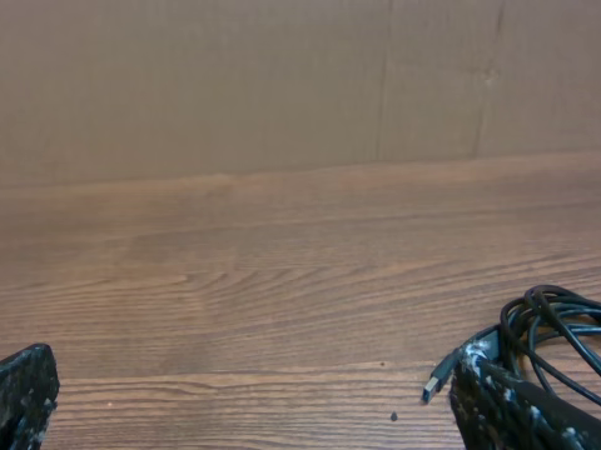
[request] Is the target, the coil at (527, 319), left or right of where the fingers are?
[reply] right
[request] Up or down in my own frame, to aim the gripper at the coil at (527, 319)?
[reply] down
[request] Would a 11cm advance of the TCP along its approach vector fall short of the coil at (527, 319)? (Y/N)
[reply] Y
